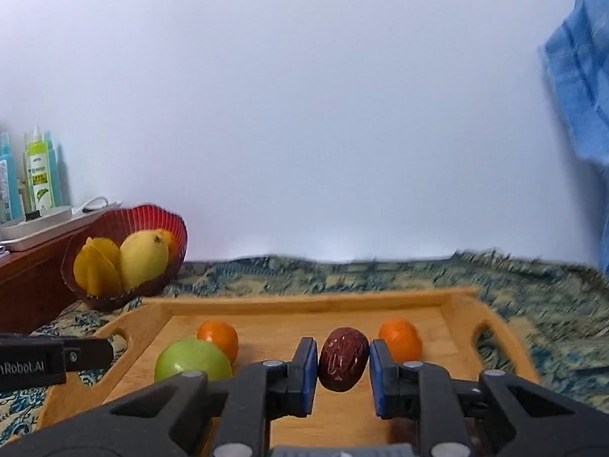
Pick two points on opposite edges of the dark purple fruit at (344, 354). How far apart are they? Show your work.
Actual size: about 2.4 cm
Edge pixels: (335, 391), (351, 328)
Size in pixels = sqrt((351 - 335)^2 + (391 - 328)^2) = 65 px
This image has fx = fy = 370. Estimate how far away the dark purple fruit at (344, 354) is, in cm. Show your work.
Distance from the camera = focal length * actual size / size in pixels = 370 * 2.4 / 65 = 13.7 cm
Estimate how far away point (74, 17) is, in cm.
59.3
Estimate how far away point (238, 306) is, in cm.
39.7
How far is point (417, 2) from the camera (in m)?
0.552
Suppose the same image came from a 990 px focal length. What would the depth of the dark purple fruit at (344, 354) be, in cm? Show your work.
Distance from the camera = focal length * actual size / size in pixels = 990 * 2.4 / 65 = 36.6 cm
